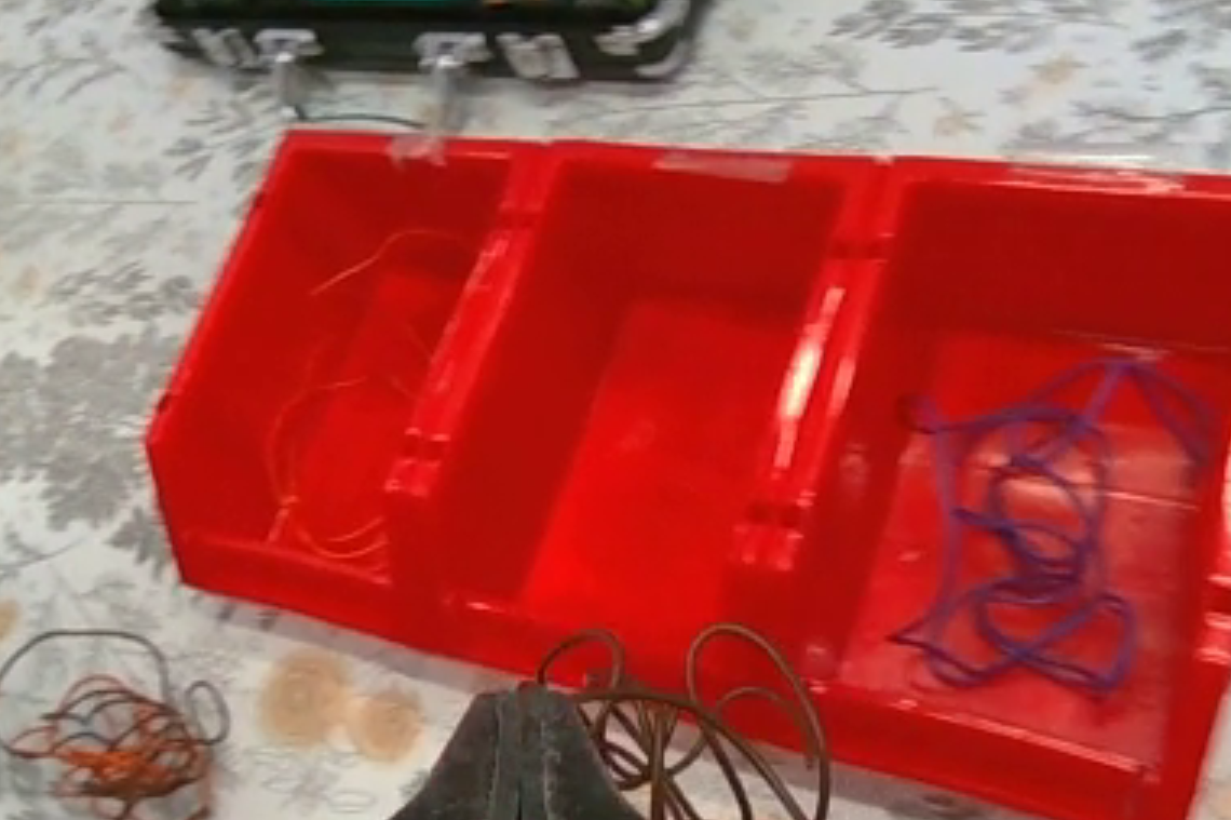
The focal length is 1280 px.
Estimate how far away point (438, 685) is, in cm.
47.4
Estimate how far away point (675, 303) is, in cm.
49.1
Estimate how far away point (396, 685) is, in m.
0.482
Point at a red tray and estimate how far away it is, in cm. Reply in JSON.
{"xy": [503, 400], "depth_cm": 43.5}
